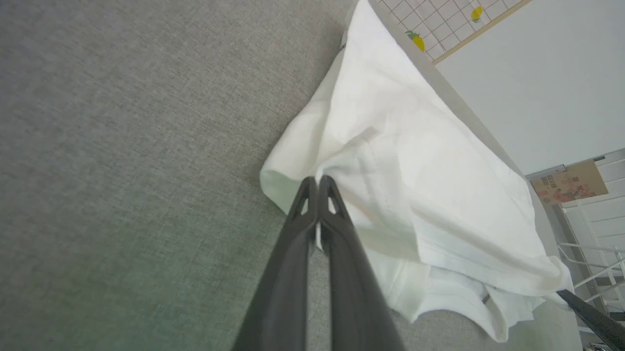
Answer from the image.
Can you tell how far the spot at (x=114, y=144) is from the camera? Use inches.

3.8

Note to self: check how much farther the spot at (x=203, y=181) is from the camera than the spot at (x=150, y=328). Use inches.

1.0

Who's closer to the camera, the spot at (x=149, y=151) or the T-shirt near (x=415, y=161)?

spot at (x=149, y=151)

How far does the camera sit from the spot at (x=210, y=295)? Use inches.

4.1

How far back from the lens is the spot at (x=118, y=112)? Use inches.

4.0

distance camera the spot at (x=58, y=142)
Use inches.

3.4

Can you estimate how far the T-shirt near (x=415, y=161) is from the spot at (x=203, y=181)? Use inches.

7.0

